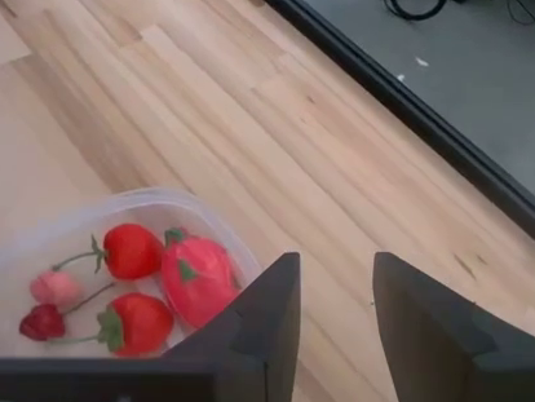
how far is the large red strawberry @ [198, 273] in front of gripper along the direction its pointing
0.132 m
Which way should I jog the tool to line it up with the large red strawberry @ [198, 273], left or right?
left
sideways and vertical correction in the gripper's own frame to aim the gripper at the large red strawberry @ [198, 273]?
left by 0.077 m, down by 0.083 m
